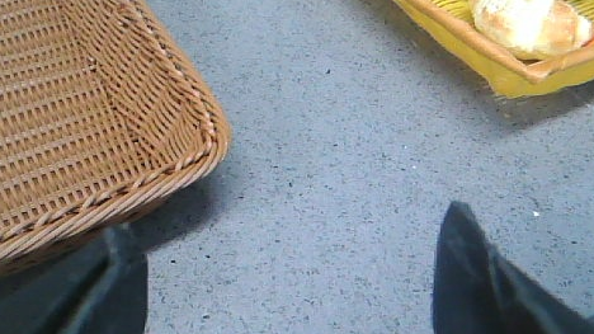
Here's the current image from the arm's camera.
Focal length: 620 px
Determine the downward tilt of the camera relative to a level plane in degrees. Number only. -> 49
